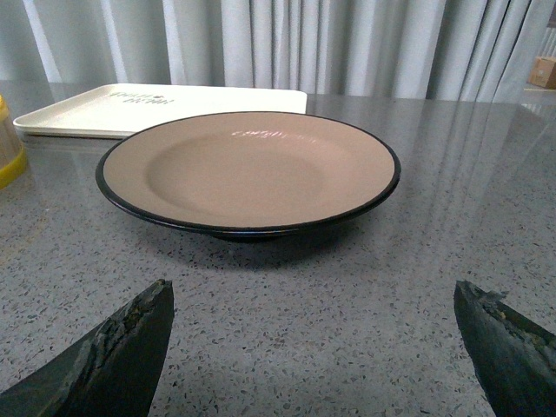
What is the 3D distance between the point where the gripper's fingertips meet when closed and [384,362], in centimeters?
9.4

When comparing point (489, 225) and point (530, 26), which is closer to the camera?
point (489, 225)

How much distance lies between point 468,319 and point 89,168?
1.236ft

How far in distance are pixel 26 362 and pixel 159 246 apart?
101 millimetres

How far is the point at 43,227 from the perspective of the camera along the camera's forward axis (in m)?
0.265

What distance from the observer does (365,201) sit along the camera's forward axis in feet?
0.679

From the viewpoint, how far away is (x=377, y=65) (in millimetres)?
669

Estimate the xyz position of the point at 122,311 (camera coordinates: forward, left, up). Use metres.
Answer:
(0.082, 0.037, -0.024)

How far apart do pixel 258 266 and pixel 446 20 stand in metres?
0.624

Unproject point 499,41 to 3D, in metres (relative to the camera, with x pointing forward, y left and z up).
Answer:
(0.601, -0.387, 0.301)

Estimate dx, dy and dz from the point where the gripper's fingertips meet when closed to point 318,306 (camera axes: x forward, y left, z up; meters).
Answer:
(0.097, -0.015, -0.031)

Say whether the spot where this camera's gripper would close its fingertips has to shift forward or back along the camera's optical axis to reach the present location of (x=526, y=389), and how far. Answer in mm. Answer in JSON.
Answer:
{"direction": "back", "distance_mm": 26}

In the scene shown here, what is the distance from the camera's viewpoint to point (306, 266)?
0.228 metres

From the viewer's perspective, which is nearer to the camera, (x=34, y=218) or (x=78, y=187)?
(x=34, y=218)

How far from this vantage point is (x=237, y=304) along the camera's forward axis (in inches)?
7.79

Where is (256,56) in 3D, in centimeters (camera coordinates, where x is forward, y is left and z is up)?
(65.5, 4.1, 29.8)

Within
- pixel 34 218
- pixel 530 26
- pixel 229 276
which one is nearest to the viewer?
pixel 229 276

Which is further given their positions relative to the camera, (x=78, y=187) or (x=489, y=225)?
(x=78, y=187)

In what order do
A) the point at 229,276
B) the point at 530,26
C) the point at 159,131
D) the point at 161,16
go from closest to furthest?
the point at 229,276, the point at 159,131, the point at 530,26, the point at 161,16

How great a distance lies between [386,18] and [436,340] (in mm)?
621

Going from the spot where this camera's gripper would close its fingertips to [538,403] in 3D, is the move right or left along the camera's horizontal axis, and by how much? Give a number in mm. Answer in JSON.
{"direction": "right", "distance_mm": 46}

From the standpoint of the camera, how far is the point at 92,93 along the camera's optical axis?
62.4 cm

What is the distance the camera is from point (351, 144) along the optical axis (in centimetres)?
30.4

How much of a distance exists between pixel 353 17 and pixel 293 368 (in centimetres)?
64.7

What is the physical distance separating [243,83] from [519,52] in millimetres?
507

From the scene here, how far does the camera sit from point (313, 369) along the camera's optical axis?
0.534 ft

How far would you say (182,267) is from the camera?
8.87 inches
